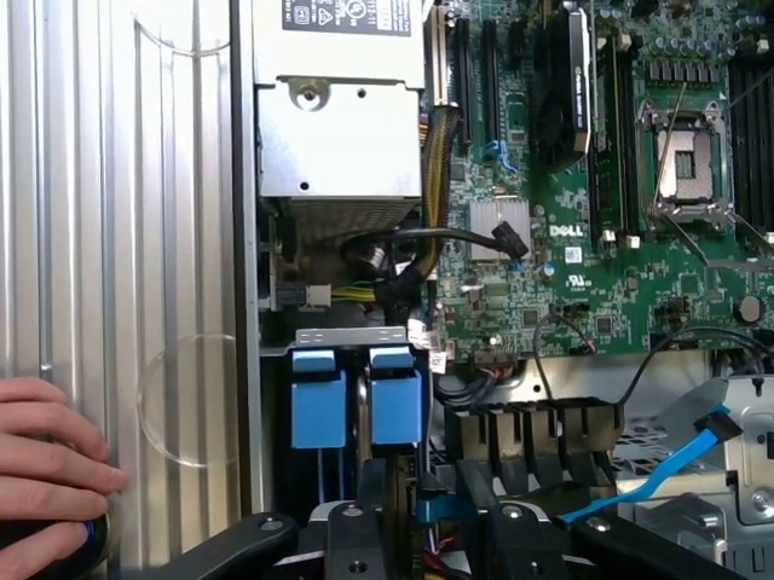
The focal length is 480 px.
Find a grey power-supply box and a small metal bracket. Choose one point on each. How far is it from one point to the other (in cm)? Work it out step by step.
Grey power-supply box: at (338, 122), depth ≈ 18.5 cm
Small metal bracket: at (350, 338), depth ≈ 19.3 cm
Difference in the image plane ≈ 8.5 cm
Depth difference = 19.3 - 18.5 = 0.8 cm
Straight-line distance = sqrt(difference in the image plane^2 + depth difference^2) = sqrt(8.5^2 + 0.8^2) = 8.5 cm
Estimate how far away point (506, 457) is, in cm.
26.5
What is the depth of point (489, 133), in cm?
34.2
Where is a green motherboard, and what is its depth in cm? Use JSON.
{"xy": [569, 241], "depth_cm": 35.5}
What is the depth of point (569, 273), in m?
0.355
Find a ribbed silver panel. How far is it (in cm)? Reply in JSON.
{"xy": [134, 180], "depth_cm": 33.8}
